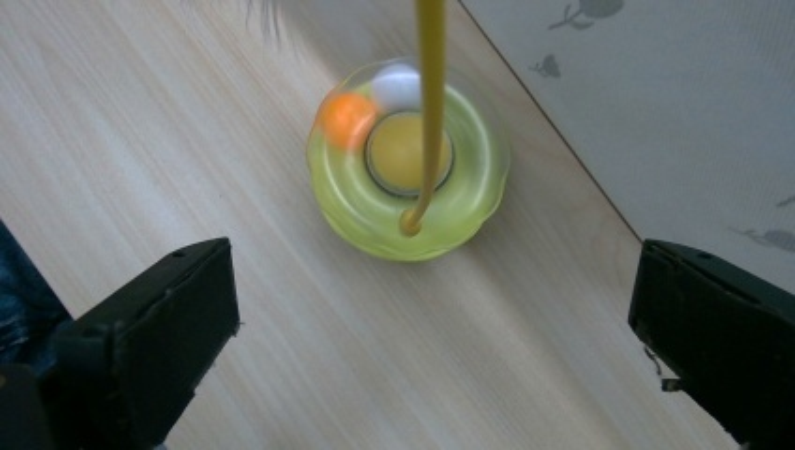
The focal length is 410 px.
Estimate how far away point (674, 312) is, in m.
0.078
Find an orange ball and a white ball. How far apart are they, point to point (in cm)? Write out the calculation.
Orange ball: pixel (349, 111), depth ≈ 17.6 cm
White ball: pixel (396, 81), depth ≈ 17.7 cm
Gap in the image plane ≈ 2.4 cm
Depth gap = 17.7 - 17.6 = 0.1 cm
Total distance = sqrt(gap in the image plane^2 + depth gap^2) = sqrt(2.4^2 + 0.1^2) = 2.4 cm
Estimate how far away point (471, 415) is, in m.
0.211
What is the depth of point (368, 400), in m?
0.209
